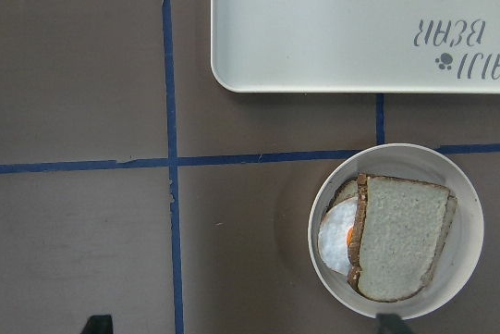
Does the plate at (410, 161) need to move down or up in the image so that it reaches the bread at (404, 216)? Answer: down
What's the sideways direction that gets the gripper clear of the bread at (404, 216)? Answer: left
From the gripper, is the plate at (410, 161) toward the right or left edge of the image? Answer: right
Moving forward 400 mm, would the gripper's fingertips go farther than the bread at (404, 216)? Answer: yes
